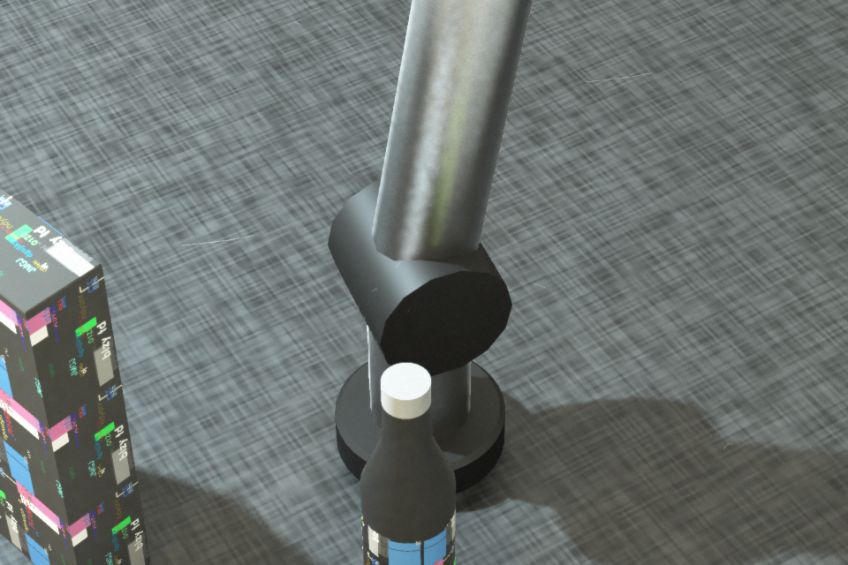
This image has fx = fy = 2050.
Find the distance between pixel (427, 305) and the camera. (Unit: meters) Digits only. 1.3
How far is the bottle seen at (407, 479) away from pixel (113, 448), in meters? Digits only. 0.2
I'm trying to tell which is farther from the camera, the bottle seen at (407, 479) or pixel (358, 132). pixel (358, 132)
Which one is closer to the lens, pixel (134, 387) or pixel (113, 448), in this image? pixel (113, 448)
Can you tell me which is farther away, pixel (42, 403) or pixel (781, 357)? pixel (781, 357)
What's the distance to pixel (679, 555) from the camera position, in meters? Digits only. 1.4
I'm wondering how far pixel (358, 132) is from pixel (134, 387). (Unit: meters) Digits only. 0.3
